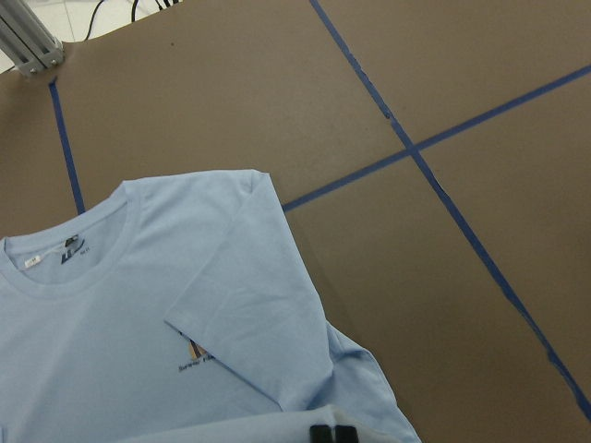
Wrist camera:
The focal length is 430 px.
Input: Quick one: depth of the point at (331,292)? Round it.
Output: around 18 in
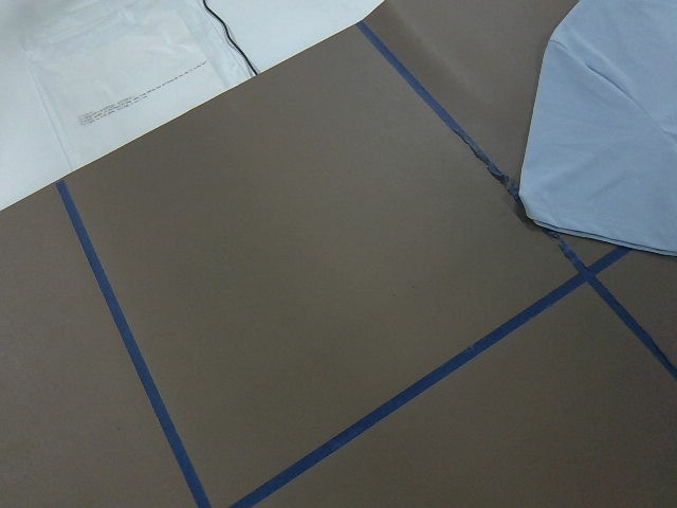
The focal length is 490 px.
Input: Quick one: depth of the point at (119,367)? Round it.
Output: around 18 in
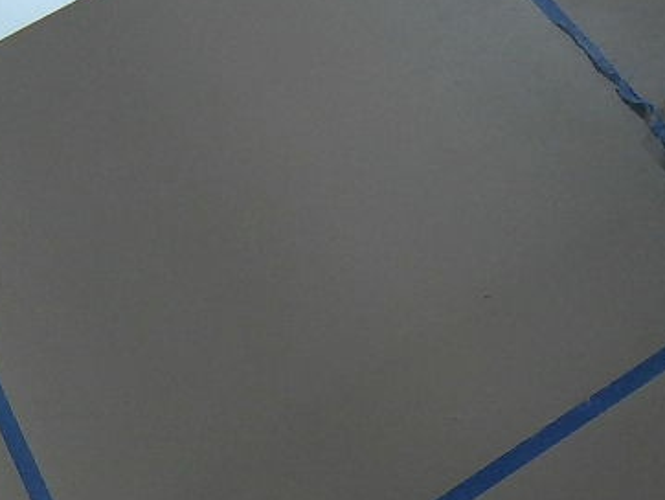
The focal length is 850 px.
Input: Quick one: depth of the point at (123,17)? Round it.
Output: around 22 in
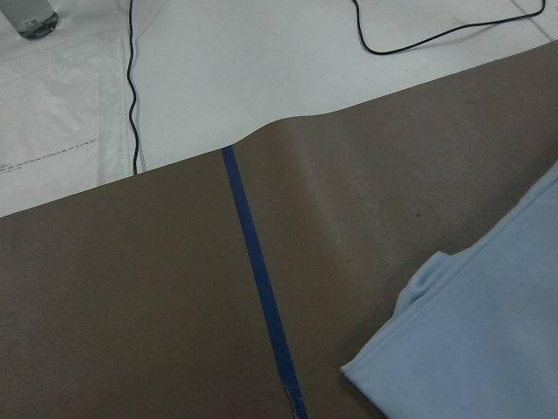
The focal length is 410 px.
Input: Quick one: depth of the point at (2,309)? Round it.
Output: around 12 in
